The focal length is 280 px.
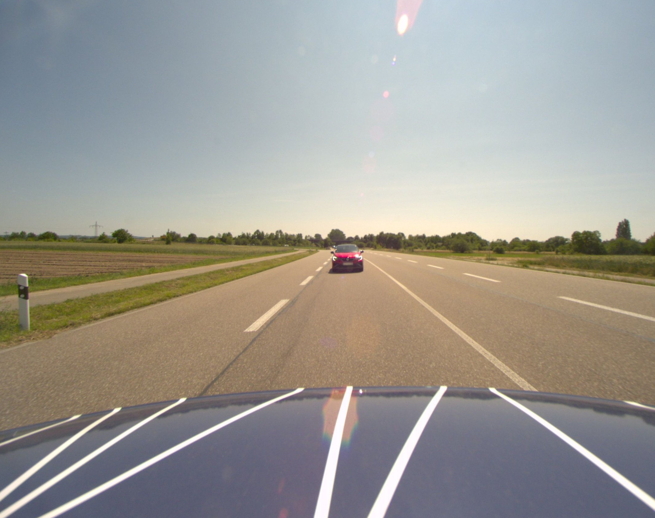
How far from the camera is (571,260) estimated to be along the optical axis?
23703 mm

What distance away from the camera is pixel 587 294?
299 inches

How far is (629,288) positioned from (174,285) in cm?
1736

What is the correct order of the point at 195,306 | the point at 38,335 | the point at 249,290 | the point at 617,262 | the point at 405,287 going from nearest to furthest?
the point at 38,335
the point at 195,306
the point at 405,287
the point at 249,290
the point at 617,262

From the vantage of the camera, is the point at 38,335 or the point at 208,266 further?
the point at 208,266

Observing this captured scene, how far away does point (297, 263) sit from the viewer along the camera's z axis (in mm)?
26666

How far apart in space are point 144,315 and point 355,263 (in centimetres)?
1166

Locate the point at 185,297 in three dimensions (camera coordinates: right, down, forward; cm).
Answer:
(-484, 130, 1017)

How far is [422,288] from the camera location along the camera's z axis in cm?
979

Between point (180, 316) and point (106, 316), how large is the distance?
5.25 feet

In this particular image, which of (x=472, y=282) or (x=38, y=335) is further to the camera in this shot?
(x=472, y=282)

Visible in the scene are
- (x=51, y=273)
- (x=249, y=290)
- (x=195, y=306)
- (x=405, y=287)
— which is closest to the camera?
(x=195, y=306)

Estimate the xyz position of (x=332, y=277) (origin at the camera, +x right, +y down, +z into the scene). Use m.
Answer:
(0.35, 0.93, 14.48)

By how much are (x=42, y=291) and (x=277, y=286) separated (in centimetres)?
908

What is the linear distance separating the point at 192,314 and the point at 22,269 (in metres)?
27.3

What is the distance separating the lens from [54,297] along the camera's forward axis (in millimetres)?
10849

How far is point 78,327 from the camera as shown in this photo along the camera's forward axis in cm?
660

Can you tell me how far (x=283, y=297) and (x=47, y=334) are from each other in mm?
5322

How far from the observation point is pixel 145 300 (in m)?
10.4

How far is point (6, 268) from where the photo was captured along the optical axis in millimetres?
25176

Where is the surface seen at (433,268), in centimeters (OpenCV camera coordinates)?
(686, 58, 1726)

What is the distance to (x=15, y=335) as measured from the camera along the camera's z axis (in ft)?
19.4

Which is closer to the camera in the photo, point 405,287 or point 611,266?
point 405,287
